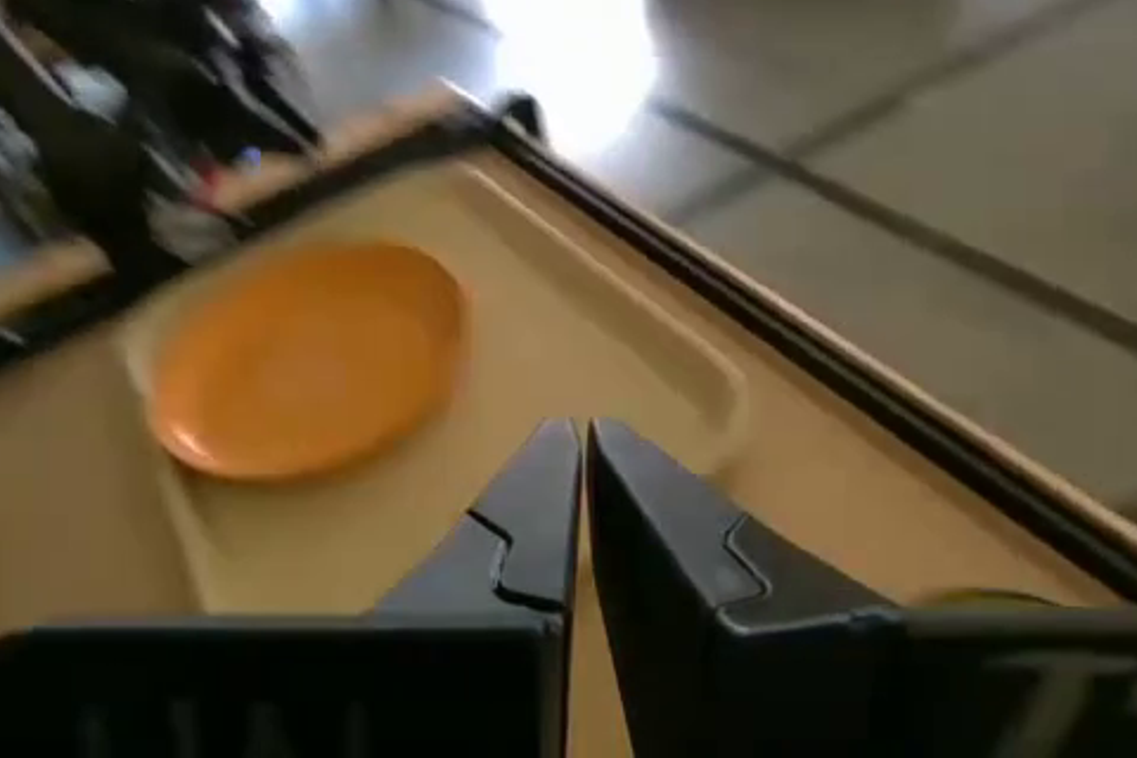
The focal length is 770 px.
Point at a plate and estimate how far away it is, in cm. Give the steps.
Pixel: (306, 365)
Edge pixels: (158, 372), (461, 352)
Size in pixels = √((461 - 158)² + (372 - 352)²) = 304 px
Actual size ≈ 23.7 cm
Depth = focal length × actual size / size in pixels = 770 × 23.7 / 304 = 60.0 cm
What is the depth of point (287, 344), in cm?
61.7
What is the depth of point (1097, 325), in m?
1.742
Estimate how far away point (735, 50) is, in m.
2.972
